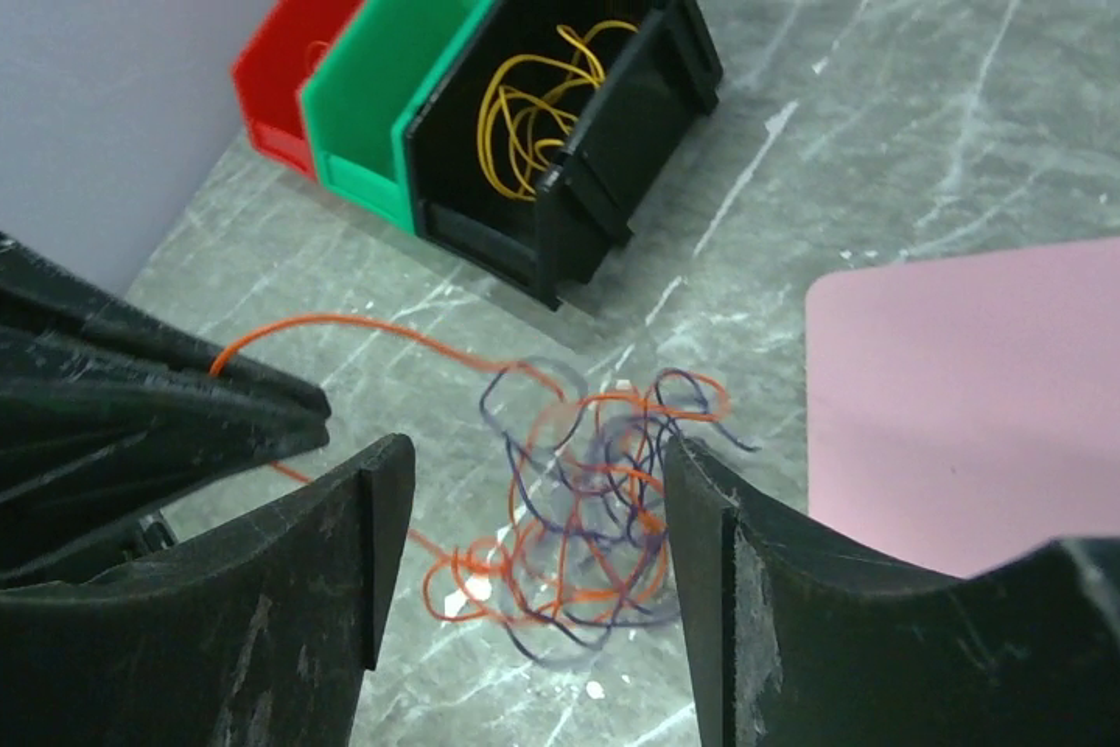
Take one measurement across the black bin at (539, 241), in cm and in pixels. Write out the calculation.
True span ~ 12.9 cm
Edge pixels: (460, 55), (653, 180)
Span in the image = sqrt((653 - 460)**2 + (180 - 55)**2) = 230 px
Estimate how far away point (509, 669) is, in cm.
31.6
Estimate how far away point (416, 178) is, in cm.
38.6
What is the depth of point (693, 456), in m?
0.125
